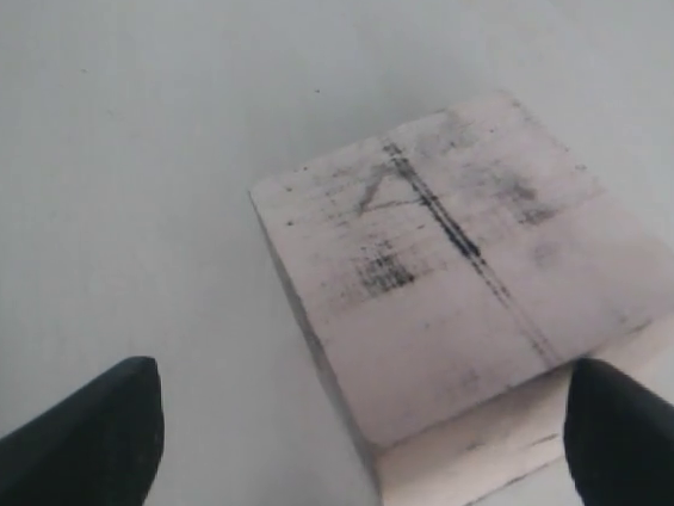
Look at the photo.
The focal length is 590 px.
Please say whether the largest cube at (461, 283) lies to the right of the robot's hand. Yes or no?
Yes.

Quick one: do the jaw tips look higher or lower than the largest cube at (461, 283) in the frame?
Lower.

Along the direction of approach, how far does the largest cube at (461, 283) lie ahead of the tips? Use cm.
About 1.1 centimeters.

